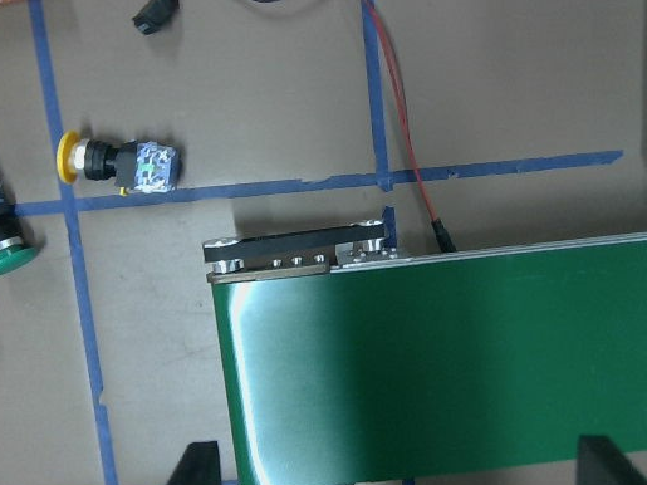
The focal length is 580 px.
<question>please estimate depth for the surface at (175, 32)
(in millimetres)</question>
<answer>around 446 mm</answer>
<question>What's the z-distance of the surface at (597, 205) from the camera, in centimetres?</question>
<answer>around 45.3 cm</answer>
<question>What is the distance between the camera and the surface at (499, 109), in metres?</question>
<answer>around 0.446 m</answer>
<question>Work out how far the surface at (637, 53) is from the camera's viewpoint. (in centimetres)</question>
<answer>around 43.6 cm</answer>
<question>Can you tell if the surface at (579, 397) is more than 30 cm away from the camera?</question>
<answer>yes</answer>
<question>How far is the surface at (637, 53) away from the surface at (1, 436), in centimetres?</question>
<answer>around 60.1 cm</answer>
